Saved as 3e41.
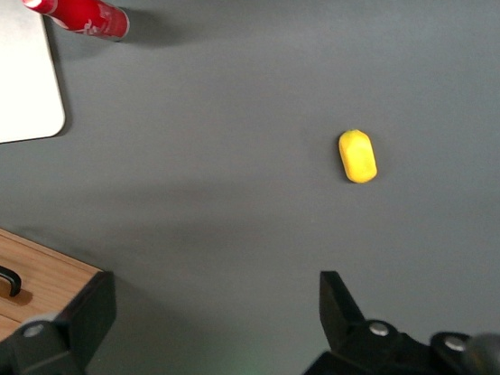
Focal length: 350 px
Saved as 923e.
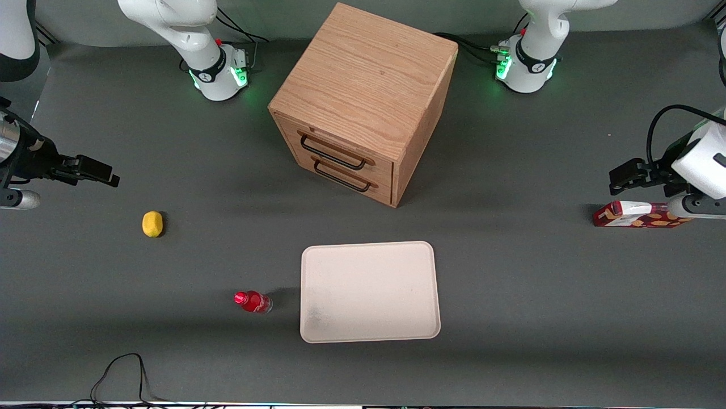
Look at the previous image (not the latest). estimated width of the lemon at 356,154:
4.7 cm.
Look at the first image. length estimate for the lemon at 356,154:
8.3 cm.
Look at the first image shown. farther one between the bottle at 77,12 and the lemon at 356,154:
The lemon.
